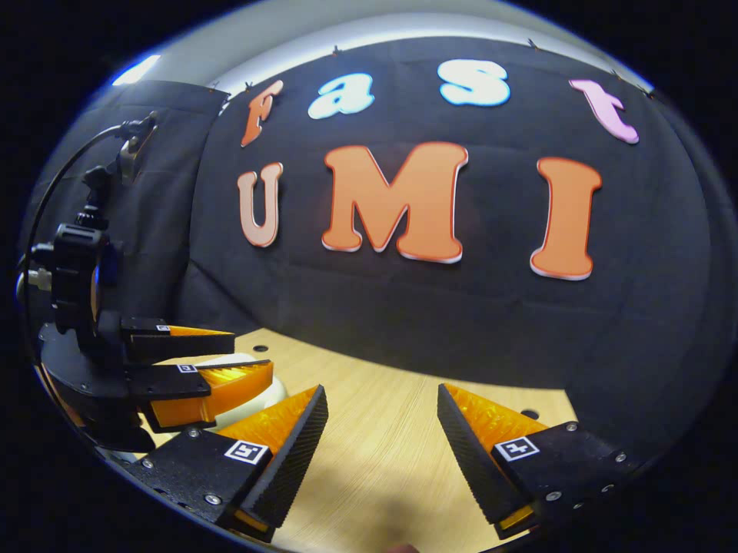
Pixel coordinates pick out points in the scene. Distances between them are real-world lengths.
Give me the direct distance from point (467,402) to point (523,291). approximately 46.6 centimetres
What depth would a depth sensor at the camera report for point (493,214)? approximately 47.1 centimetres
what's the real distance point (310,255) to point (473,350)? approximately 53.1 centimetres
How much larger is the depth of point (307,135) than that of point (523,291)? approximately 14.9 centimetres
